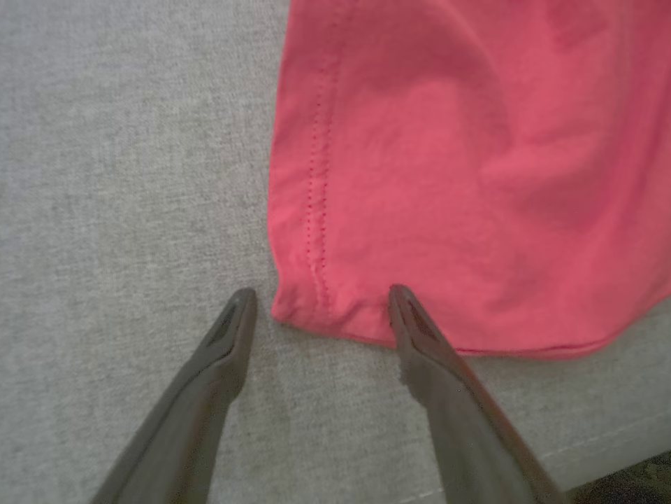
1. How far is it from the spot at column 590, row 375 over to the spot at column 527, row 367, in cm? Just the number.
2.5
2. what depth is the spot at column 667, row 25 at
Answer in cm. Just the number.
13.6
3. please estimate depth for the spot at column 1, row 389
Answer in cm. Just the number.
8.5
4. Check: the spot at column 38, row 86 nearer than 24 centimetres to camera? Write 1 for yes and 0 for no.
1
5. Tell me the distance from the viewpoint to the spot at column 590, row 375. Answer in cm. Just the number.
11.7
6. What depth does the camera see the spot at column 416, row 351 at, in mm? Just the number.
80
